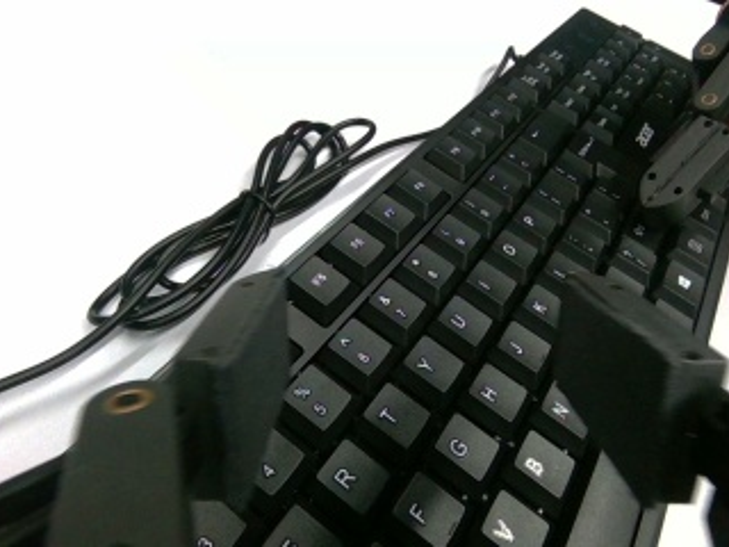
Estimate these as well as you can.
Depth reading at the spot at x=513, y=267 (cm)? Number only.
16.8
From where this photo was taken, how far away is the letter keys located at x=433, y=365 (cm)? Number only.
13.9
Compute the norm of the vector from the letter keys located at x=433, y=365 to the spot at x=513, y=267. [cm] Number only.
5.1
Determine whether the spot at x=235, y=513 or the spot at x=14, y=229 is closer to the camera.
spot at x=235, y=513
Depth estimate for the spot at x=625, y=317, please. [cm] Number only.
7.9
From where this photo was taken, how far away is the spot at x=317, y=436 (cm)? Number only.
12.3
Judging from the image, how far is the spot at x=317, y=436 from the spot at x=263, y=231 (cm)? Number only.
8.0
